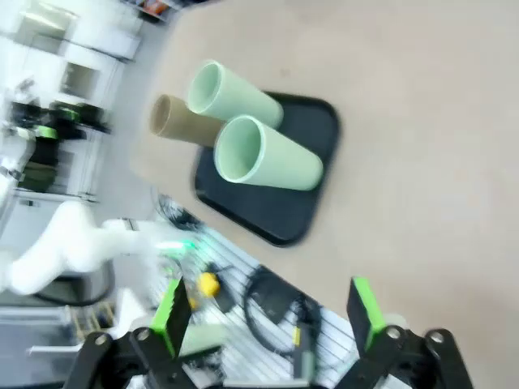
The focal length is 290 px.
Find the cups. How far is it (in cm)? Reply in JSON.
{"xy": [268, 158], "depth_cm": 35.1}
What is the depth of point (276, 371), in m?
0.658
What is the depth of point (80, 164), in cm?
355.1
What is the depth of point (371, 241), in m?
0.403
